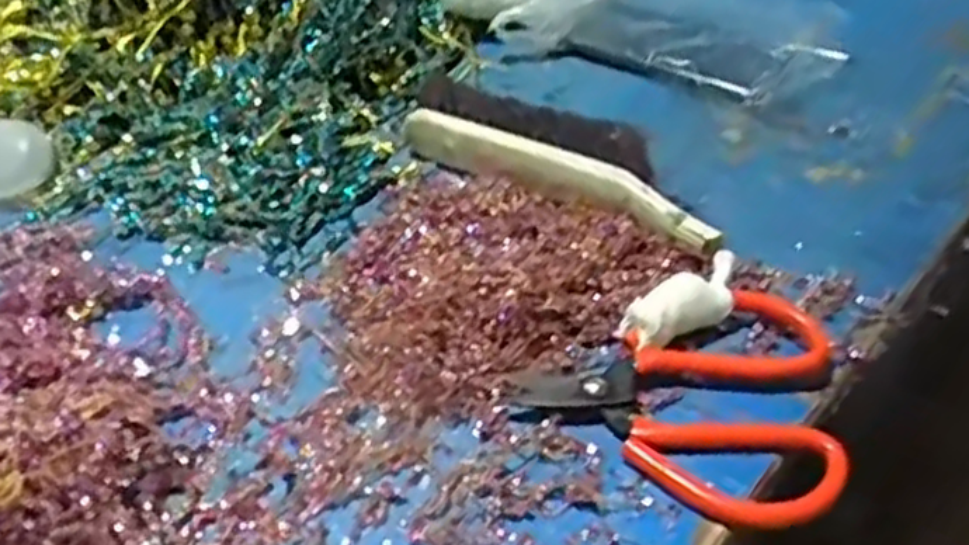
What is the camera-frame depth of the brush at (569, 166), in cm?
62.2
